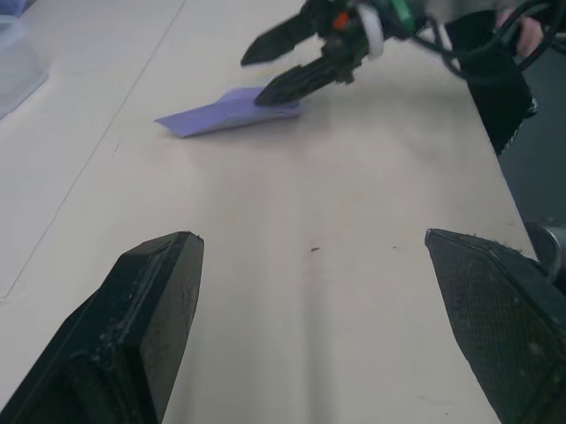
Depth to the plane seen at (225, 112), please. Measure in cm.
32.2 centimeters.

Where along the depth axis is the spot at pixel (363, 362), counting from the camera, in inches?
8.1 inches.

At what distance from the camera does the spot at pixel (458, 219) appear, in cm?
26.3 centimeters.

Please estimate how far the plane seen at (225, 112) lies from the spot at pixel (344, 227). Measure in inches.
6.1 inches.

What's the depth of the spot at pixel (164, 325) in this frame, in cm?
6.6 centimeters.

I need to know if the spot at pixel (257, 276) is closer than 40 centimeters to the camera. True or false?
True.

